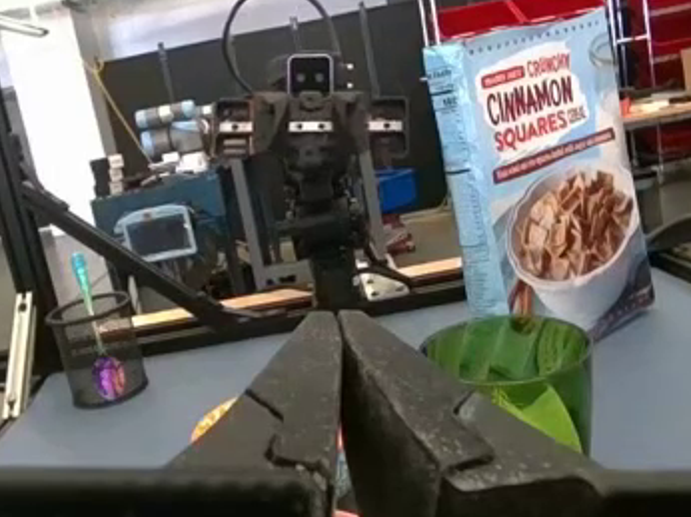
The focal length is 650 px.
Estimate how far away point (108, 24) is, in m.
5.24
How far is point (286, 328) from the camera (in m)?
0.77
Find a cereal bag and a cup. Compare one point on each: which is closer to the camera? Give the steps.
Cereal bag: pixel (522, 82), depth ≈ 50.8 cm
Cup: pixel (100, 352), depth ≈ 66.6 cm
Depths: 50.8 < 66.6
Closer to the camera: cereal bag
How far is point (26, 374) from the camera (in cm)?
72.4
